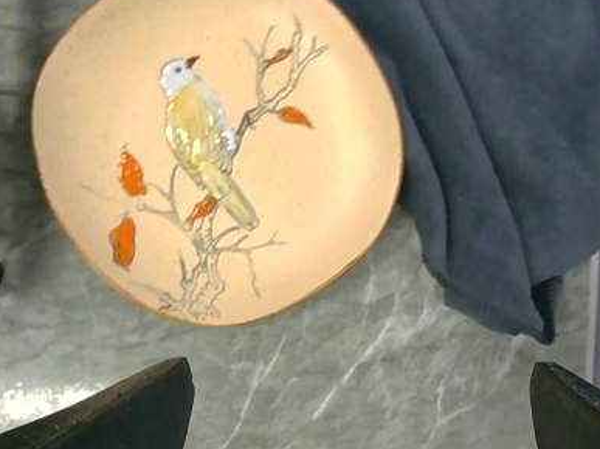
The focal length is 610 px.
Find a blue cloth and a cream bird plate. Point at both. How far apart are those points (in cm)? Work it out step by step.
Blue cloth: at (493, 31), depth: about 38.2 cm
Cream bird plate: at (217, 132), depth: about 35.6 cm
Offset in the image plane: about 18.1 cm
Depth offset = 38.2 - 35.6 = 2.6 cm
Straight-line distance = sqrt(offset in the image plane^2 + depth offset^2) = sqrt(18.1^2 + 2.6^2) = 18.3 cm
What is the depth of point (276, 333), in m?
0.388
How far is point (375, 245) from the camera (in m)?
0.392
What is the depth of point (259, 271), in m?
0.365
